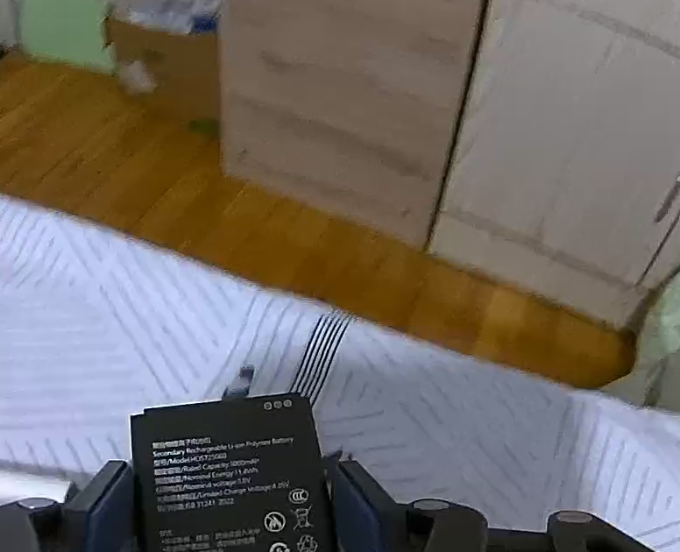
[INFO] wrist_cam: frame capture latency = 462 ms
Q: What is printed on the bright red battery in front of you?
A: The battery is black rather than red, and it has white printed text and symbols on it.
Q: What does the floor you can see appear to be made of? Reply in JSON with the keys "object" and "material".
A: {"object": "floor", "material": "wood"}
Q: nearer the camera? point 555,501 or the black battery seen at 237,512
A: black battery seen at 237,512
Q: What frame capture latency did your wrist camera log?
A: 462 ms
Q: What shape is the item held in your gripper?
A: It is a flat, roughly rectangular block.
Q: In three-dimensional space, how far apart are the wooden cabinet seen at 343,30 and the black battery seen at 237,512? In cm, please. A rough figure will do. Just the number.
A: 102
